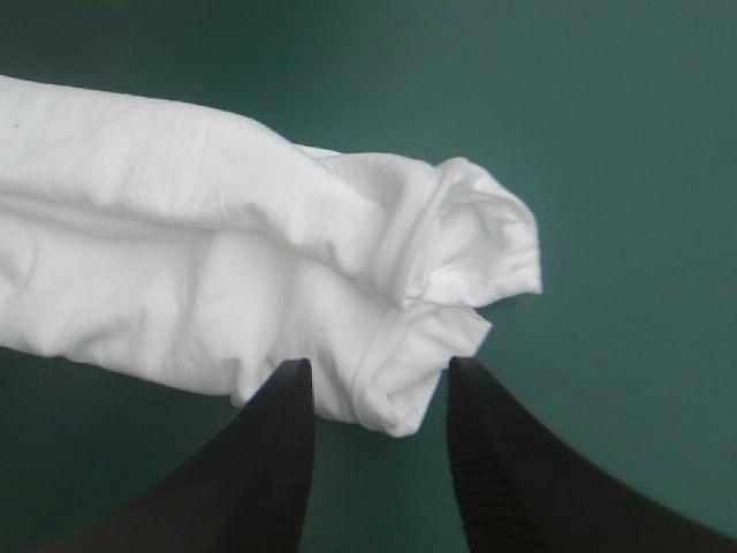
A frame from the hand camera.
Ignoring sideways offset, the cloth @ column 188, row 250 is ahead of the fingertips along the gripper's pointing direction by 0.13 m.
